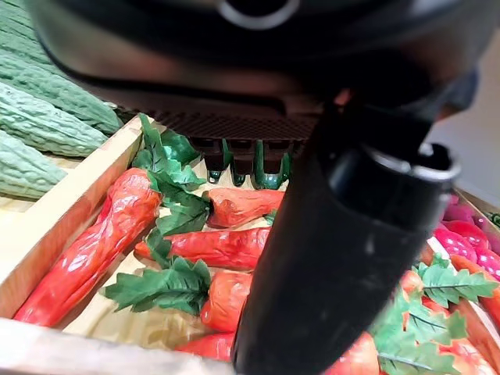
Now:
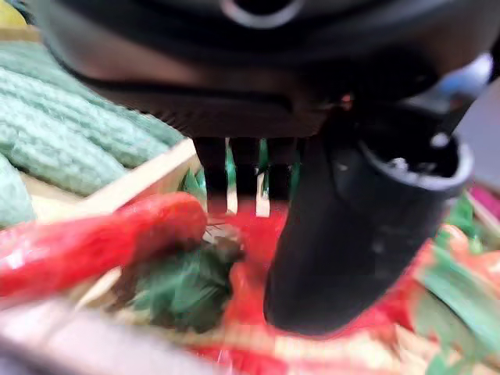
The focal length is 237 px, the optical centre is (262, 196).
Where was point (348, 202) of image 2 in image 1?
on the gripper
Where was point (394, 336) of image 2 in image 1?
hidden
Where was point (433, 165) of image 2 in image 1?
on the gripper
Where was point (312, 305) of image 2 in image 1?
on the gripper
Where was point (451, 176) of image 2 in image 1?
on the gripper
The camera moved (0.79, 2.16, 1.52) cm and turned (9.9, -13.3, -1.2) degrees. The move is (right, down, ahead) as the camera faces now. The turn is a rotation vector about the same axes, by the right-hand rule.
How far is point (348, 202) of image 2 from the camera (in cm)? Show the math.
In image 1: it moves with the camera, so can't triangulate
Depth by eye ≈ 5.1 cm
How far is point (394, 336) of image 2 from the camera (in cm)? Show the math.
In image 1: hidden, so can't triangulate
Depth by eye ≈ 13.7 cm
